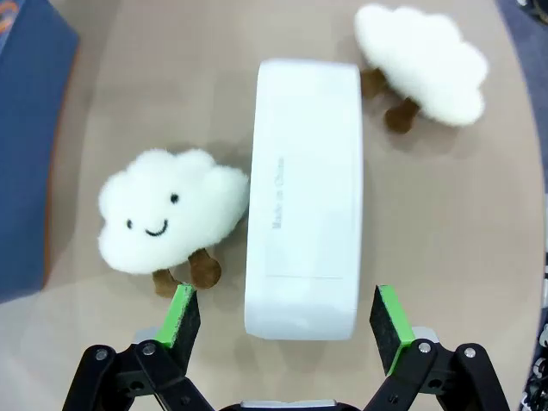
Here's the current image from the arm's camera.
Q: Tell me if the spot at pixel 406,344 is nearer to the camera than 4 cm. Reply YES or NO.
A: NO.
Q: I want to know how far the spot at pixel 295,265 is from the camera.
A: About 12.3 cm.
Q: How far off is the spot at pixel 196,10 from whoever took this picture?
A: About 22.2 cm.
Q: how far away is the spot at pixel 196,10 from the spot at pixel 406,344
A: About 27.2 cm.
